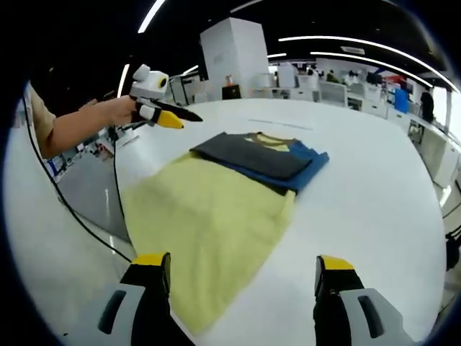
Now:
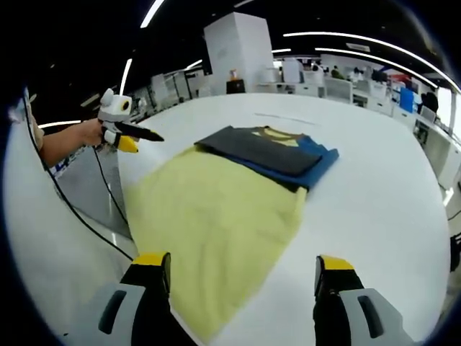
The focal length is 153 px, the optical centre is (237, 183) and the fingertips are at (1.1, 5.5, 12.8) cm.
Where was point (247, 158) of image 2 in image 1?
[239, 163]
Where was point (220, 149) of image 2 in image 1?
[213, 155]
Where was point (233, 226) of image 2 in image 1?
[225, 228]
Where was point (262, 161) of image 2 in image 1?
[253, 166]
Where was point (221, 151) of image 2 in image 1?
[214, 156]
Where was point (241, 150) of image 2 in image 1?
[233, 156]
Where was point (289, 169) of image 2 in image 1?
[278, 173]
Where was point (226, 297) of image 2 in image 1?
[218, 294]
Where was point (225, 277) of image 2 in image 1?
[218, 276]
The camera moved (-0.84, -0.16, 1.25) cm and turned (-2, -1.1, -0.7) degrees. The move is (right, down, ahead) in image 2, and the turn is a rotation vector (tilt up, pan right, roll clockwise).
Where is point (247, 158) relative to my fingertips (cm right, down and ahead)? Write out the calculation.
Same point in image 1: (239, 163)
Lens distortion: small
Without the rotation = (239, 163) rotated by (2, 1.1, 0.7) degrees = (242, 158)
Shift in x = 242 − 247 = -5 px, too small to triangulate
Estimated depth ≈ 30.5 cm
Right of the camera = (x − centre x) × depth / focal length = (247 − 237) × 30.5 / 153 = 2.0 cm
Down from the camera = (y − centre y) × depth / focal length = (158 − 183) × 30.5 / 153 = -5.0 cm
Offset = (right, down, depth) − fingertips = (2.0, -5.0, 30.5) − (1.1, 5.5, 12.8) = (0.9, -10.5, 17.7) cm
If I closed now, would that point be between the fingertips? no
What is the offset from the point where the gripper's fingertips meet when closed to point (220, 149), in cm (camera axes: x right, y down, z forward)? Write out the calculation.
Same point in image 1: (213, 155)
Lens distortion: small
Without the rotation = (213, 155) rotated by (2, 1.1, 0.7) degrees = (216, 149)
Shift in x = 216 − 220 = -4 px, too small to triangulate
Estimated depth ≈ 34.8 cm
Right of the camera ≈ -4.1 cm
Down from the camera ≈ -7.9 cm
Offset = (right, down, depth) − fingertips = (-4.1, -7.9, 34.8) − (1.1, 5.5, 12.8) = (-5.2, -13.4, 22.0) cm
If I closed now, would that point be between the fingertips? no
